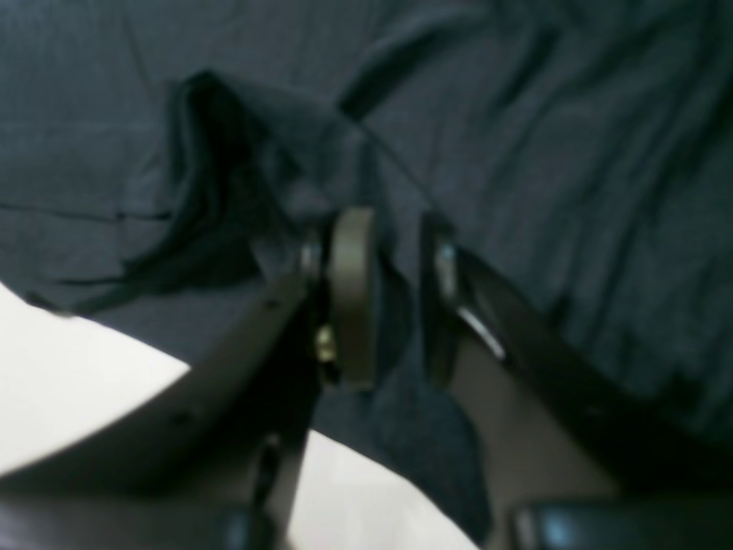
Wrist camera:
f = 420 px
camera to point [628, 23] distance pls
Use m. Leave out the unit.
=> 0.134
how far between point [637, 180] and point [532, 108]
Use m. Leave out the unit.
=> 0.042
Please determine how far apart point [628, 23] and point [295, 291] are. Use m. Leave out the unit.
=> 0.142
camera to point [637, 180] distance pls
Use m. Leave out the unit.
=> 0.130
Which has the larger depth value, point [576, 148] or point [295, 291]?
=> point [576, 148]
